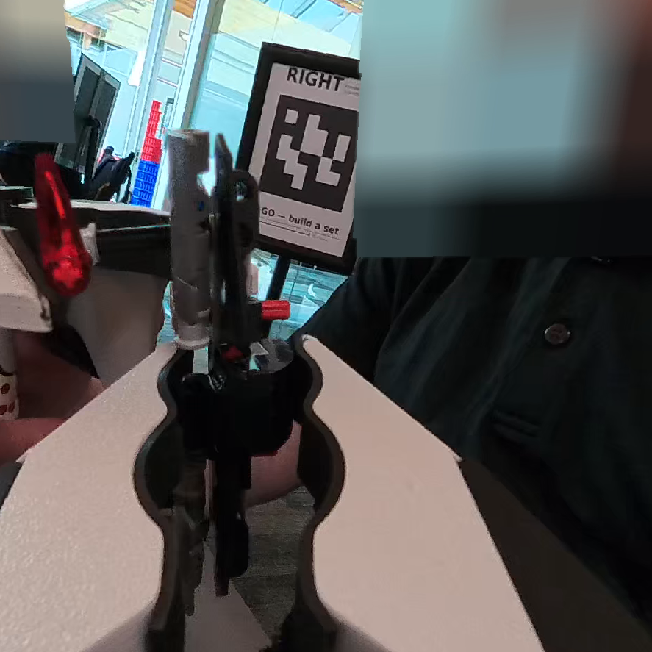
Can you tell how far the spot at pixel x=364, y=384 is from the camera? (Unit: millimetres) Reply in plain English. The spot at pixel x=364, y=384 sits about 114 mm away.
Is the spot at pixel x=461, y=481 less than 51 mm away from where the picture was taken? No.
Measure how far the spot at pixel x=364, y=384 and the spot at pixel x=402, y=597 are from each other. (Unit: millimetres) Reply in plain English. That's roughly 49 mm.
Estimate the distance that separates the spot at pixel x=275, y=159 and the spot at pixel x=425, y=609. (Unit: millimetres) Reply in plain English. About 1013 mm, straight-line.
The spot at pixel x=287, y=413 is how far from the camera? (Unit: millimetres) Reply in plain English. Around 122 mm.
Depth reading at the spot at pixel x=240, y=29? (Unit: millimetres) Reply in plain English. Maybe 4415 mm.
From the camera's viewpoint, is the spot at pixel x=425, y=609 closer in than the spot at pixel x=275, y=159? Yes.
